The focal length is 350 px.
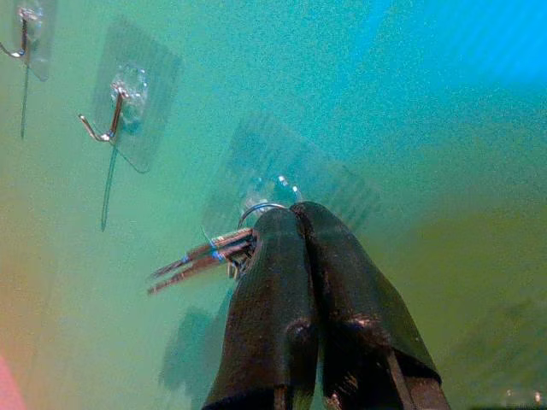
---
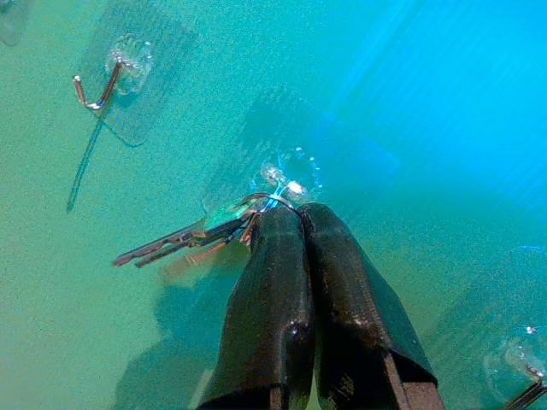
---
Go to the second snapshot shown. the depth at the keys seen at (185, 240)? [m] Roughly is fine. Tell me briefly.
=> About 0.14 m.
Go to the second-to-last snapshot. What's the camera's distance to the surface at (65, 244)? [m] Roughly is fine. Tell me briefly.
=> 0.22 m from the camera.
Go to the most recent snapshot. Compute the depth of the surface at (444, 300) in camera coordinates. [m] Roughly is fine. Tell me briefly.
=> Looks like 0.10 m.
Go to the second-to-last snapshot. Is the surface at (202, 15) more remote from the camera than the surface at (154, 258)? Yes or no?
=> no
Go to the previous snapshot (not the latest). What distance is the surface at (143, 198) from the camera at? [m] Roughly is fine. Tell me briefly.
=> Around 0.16 m.
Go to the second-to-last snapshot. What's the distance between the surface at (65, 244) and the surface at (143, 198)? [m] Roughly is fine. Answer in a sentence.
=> They're about 0.09 m apart.
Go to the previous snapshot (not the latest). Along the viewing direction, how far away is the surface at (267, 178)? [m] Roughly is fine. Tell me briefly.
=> 0.12 m from the camera.
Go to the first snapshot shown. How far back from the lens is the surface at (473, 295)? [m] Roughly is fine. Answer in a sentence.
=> Its depth is about 0.09 m.
